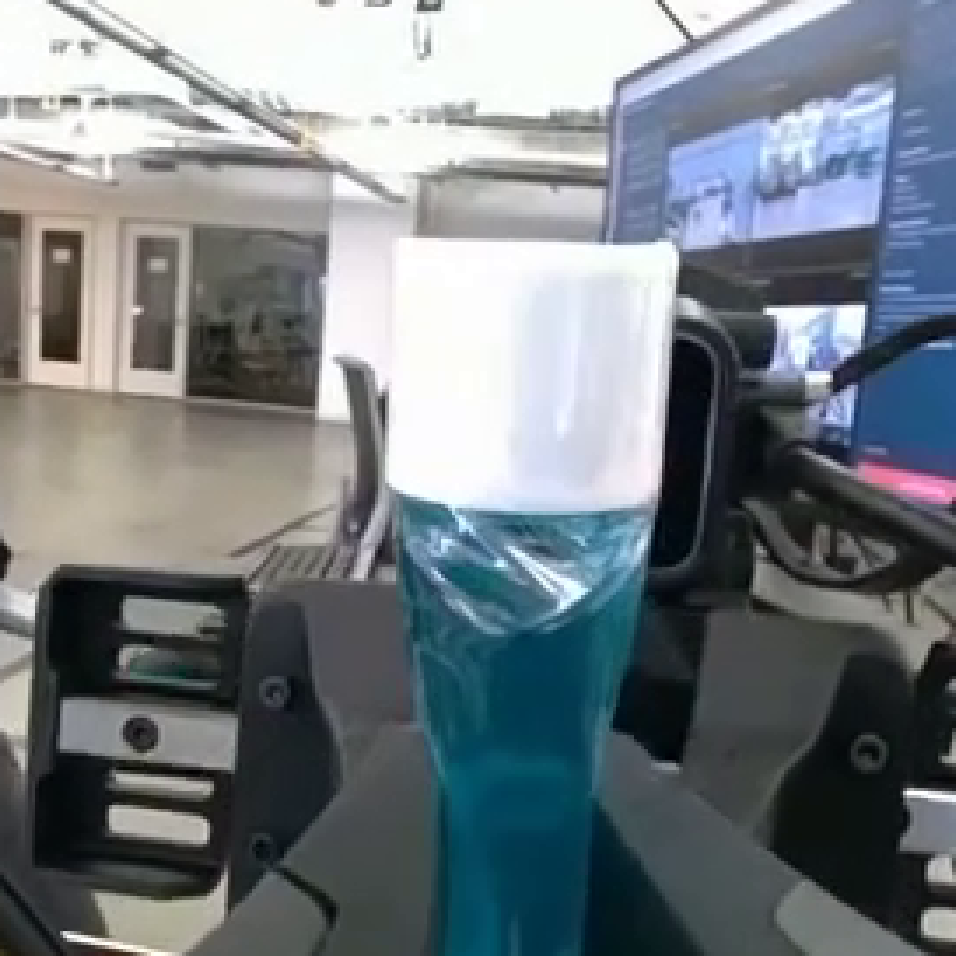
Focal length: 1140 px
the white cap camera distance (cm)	8.4
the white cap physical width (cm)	2.2
